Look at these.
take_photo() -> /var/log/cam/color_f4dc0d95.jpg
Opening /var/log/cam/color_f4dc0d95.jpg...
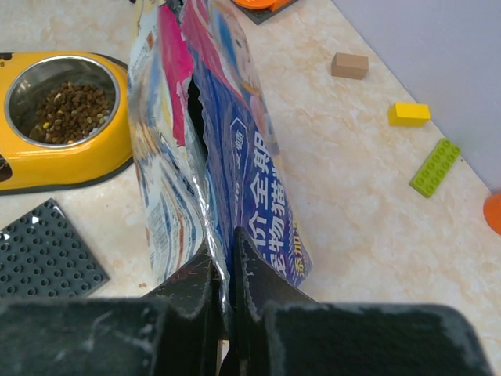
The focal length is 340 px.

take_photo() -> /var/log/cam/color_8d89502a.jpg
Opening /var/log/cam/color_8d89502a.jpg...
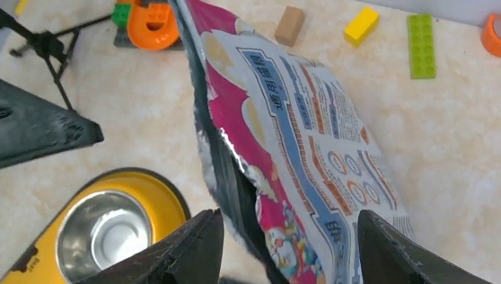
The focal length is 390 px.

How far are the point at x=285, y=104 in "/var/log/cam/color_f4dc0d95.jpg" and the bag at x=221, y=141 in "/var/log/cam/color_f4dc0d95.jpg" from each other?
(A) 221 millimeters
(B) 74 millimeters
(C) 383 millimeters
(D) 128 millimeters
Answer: C
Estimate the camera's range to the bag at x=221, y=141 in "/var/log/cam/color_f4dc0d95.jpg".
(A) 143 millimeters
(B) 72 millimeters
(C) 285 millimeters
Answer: A
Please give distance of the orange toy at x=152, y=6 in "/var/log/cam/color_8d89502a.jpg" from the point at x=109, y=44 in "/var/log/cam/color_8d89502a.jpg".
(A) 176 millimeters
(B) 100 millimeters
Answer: B
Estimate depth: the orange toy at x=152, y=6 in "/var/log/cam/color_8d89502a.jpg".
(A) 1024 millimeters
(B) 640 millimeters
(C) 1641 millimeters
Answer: B
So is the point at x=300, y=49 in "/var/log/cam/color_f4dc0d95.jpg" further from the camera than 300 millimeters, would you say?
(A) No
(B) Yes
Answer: B
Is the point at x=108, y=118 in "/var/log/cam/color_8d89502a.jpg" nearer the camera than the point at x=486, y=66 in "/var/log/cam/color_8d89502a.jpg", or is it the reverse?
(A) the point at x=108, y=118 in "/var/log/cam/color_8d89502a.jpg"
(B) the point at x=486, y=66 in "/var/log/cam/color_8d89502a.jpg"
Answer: B
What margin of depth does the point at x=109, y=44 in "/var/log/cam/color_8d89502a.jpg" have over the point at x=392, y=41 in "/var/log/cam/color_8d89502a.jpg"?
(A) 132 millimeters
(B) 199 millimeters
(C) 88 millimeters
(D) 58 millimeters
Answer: A
